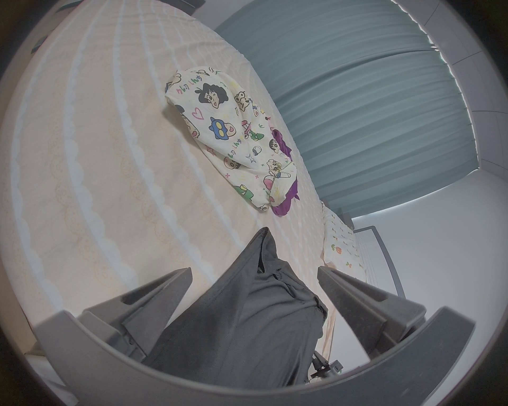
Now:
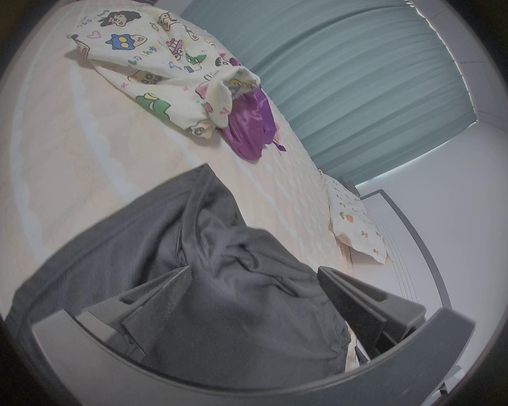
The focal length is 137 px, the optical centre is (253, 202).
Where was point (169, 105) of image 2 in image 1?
[253, 195]
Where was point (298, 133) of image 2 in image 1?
[309, 165]
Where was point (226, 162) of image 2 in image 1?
[270, 221]
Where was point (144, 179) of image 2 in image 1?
[245, 239]
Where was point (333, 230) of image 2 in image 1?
[324, 258]
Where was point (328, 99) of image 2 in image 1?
[340, 139]
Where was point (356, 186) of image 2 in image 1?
[352, 219]
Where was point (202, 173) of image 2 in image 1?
[265, 234]
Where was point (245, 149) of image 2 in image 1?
[279, 211]
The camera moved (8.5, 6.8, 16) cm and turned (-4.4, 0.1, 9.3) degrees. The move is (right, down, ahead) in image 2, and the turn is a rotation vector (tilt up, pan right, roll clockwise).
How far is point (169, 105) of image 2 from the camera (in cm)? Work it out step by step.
Match in image 1: (253, 195)
Lens distortion: too large to triangulate
Depth by eye ≈ 11.5 cm
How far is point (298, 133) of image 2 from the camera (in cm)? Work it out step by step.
Match in image 1: (309, 165)
Lens distortion: too large to triangulate
Depth by eye ≈ 125.8 cm
